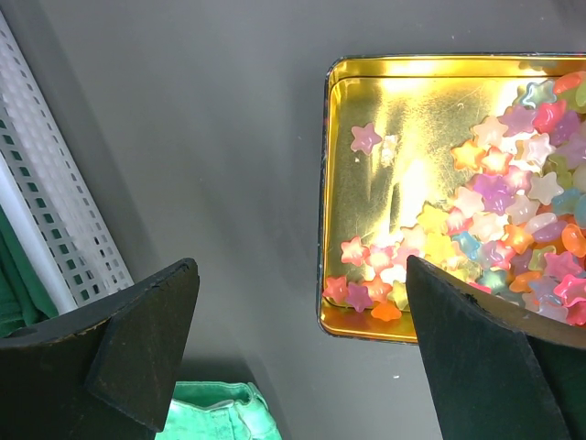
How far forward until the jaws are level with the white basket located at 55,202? 78 mm.
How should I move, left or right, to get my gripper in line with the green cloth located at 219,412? Left.
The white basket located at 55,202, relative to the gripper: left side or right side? Left.
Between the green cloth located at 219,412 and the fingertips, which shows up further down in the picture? The green cloth located at 219,412.
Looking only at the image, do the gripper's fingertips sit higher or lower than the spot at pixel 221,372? Higher.
